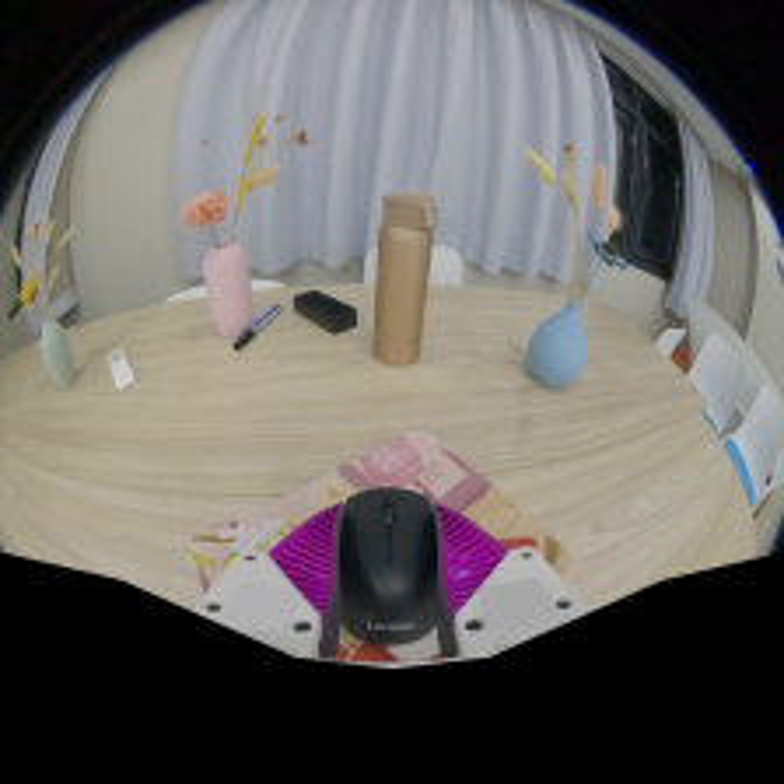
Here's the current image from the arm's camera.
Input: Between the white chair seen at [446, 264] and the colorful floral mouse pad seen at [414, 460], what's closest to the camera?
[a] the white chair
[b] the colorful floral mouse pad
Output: b
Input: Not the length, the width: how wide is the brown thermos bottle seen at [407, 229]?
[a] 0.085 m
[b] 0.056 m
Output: b
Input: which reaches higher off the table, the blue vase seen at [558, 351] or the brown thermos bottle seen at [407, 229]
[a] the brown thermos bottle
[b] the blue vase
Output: a
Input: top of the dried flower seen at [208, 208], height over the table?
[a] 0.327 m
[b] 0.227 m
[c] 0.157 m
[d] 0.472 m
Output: b
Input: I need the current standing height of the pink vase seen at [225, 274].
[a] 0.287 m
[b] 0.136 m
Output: b
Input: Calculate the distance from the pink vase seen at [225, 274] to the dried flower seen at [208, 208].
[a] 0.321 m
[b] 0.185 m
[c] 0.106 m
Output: c
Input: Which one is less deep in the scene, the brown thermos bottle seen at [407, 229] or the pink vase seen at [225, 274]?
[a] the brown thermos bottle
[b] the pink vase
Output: a
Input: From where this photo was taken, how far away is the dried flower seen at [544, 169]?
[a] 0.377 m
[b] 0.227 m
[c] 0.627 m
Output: b
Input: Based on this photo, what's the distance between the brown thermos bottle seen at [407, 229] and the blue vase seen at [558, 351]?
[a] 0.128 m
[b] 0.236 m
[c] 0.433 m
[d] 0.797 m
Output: b
